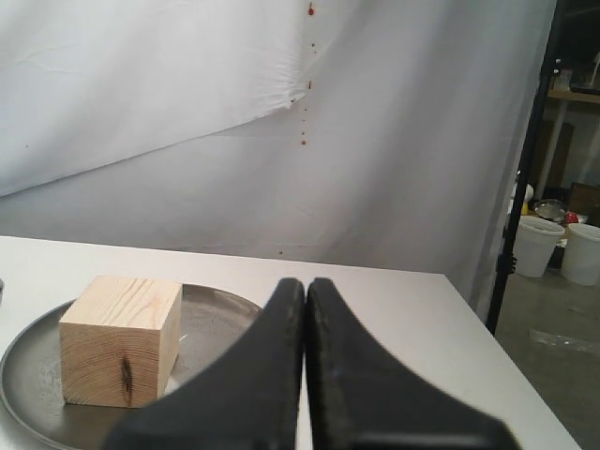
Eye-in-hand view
[request] Which of the spot at (470, 225) or the spot at (557, 315) is the shorter distance from the camera?
[reply] spot at (470, 225)
[request] Determine the additional camera distance of the spot at (537, 245) over the spot at (241, 22). Answer in cm. No need to be exact. Just the number.
[reply] 183
[request] What's the camera depth reading for the spot at (293, 374)? Answer in cm. No need to be exact. Just the number.
[reply] 7
[request] what depth is the spot at (77, 205) at
Answer in cm. No need to be exact. Just the number.
[reply] 97
